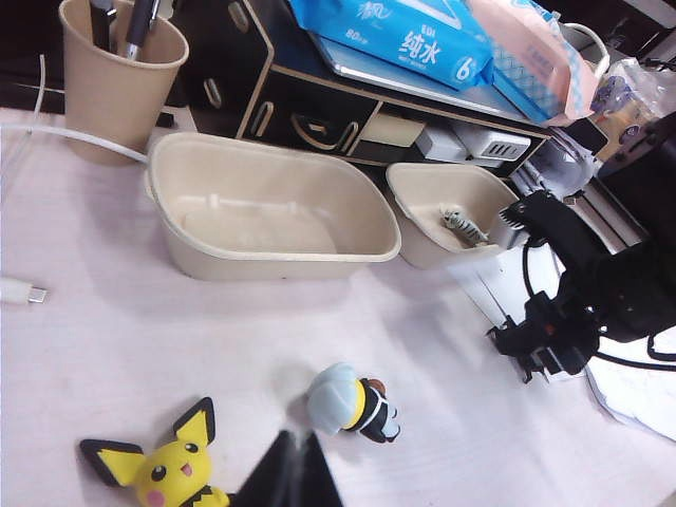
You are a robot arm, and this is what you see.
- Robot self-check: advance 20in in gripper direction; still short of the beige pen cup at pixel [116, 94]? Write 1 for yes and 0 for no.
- 0
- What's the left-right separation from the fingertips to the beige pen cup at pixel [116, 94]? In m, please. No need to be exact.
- For the beige pen cup at pixel [116, 94]: 0.14m to the left.
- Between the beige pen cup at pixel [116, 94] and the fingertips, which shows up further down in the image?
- In the image, the fingertips appear further down.
